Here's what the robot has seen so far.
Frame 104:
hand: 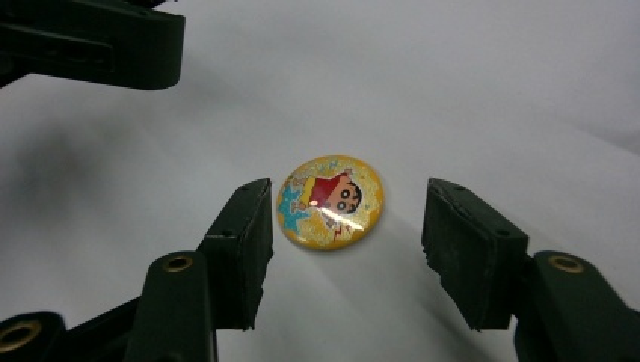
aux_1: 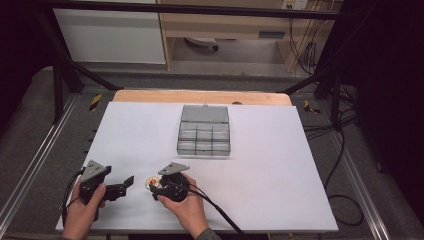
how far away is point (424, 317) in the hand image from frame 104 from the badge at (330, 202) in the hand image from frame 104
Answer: 0.053 m.
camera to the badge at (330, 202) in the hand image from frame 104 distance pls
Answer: 0.130 m.
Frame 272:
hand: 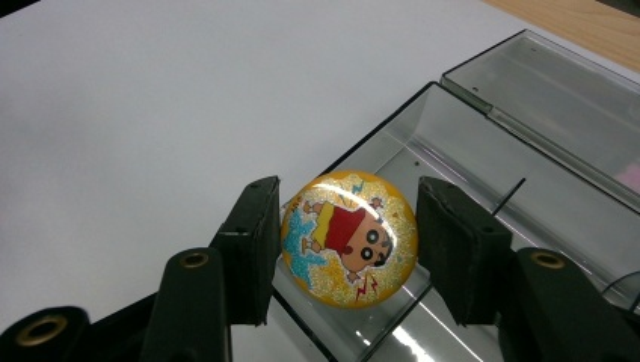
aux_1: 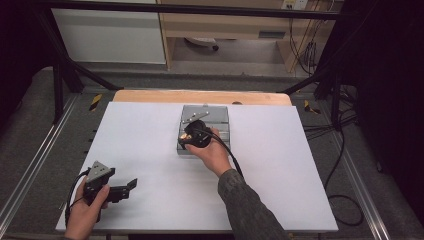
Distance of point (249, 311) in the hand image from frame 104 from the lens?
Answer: 0.070 m.
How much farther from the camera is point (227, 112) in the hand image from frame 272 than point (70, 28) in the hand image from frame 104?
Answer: 0.132 m.
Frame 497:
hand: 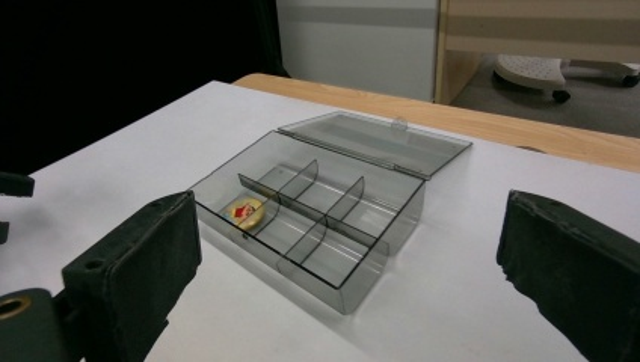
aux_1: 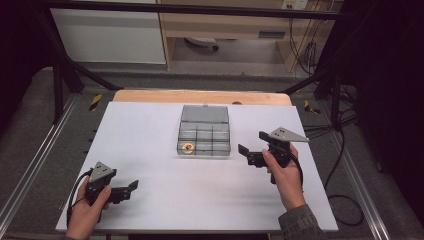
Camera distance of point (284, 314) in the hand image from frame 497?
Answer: 0.242 m.
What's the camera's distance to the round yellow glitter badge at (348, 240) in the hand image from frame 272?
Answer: 0.090 m.
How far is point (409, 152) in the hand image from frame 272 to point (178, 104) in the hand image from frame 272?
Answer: 0.155 m.
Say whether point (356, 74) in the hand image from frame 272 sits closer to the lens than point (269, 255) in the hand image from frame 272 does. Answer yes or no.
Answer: No.
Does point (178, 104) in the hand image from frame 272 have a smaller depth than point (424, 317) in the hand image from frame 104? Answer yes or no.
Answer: No.
